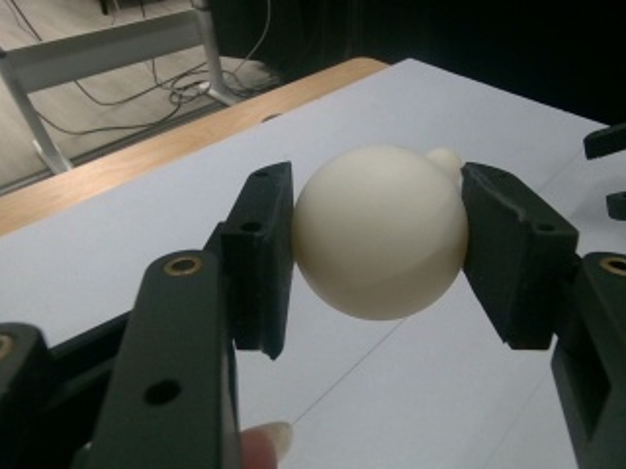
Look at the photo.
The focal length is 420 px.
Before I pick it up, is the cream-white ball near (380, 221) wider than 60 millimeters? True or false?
false
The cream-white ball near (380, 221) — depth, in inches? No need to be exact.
It's roughly 4 inches from the lens.
